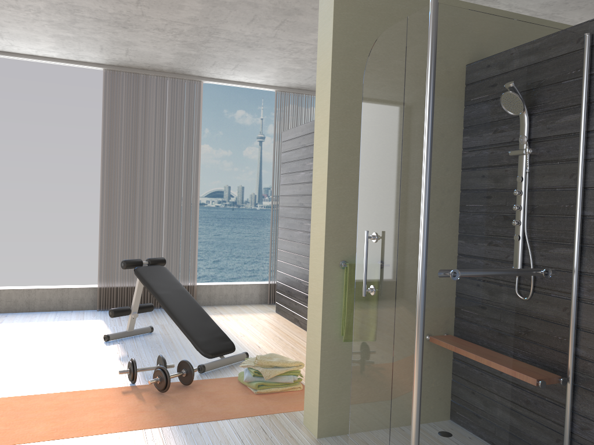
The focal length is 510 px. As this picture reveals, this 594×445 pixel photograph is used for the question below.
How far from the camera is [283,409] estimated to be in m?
3.18

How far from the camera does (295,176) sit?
18.4 feet

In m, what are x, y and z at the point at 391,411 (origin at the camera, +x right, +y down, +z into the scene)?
(0.40, 0.80, 2.17)

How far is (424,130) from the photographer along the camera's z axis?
200 centimetres

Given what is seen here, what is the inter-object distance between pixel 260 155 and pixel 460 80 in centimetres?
3423

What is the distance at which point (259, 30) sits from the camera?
4.41 metres

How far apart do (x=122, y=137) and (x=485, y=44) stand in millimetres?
4673

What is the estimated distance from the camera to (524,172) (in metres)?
2.17

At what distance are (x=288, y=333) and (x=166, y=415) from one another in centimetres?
220

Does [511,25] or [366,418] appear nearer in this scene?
[511,25]

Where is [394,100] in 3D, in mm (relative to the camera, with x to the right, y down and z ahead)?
(417, -524, 2210)

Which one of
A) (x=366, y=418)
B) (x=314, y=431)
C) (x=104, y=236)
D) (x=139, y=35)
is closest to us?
(x=366, y=418)

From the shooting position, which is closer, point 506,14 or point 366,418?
point 366,418

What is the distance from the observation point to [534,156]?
218 cm

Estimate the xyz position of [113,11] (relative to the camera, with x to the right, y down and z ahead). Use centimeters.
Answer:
(-147, -168, 410)

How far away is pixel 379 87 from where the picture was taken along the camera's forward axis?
7.64 ft

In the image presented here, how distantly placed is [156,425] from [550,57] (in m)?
2.72

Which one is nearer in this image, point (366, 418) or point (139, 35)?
point (366, 418)

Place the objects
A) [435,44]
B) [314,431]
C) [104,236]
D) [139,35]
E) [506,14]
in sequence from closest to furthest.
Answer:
1. [435,44]
2. [314,431]
3. [506,14]
4. [139,35]
5. [104,236]

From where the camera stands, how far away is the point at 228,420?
2.99 m

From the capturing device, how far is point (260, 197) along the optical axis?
35.9 metres

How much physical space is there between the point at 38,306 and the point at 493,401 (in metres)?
5.09

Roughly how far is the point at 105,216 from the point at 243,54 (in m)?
2.41
